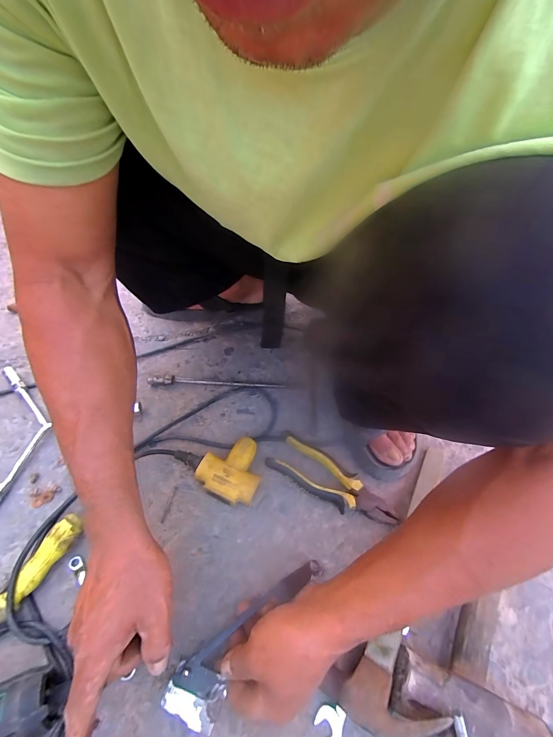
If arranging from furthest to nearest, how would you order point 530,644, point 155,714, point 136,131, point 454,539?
point 530,644 > point 155,714 > point 454,539 > point 136,131

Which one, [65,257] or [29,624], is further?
[29,624]

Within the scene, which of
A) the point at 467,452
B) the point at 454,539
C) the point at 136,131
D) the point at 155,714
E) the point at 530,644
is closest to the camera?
the point at 136,131

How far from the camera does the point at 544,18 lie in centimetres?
11.1

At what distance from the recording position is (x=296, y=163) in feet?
0.611

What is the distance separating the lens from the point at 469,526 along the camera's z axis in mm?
236

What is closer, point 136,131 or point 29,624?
point 136,131

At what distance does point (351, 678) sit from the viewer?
29.3 cm

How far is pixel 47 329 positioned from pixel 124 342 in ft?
0.209

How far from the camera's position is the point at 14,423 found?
46.4 cm

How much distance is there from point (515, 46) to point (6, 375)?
65.1cm

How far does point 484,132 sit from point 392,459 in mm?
393

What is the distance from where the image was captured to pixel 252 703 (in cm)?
26.5

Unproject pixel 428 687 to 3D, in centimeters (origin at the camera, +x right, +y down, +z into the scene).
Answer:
(14.5, 30.4, 28.7)

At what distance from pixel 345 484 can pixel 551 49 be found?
0.426m

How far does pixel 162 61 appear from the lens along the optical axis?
0.561 ft

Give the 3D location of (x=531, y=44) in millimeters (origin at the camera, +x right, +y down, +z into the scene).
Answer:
(97, -123, 115)

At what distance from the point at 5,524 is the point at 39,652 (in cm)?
15.1

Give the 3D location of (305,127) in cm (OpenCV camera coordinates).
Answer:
(1.7, -13.5, 16.9)

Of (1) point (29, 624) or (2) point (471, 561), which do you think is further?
(1) point (29, 624)

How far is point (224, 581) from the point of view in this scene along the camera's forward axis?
0.363m

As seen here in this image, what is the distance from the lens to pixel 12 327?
571mm

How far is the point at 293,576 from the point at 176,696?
15.0cm
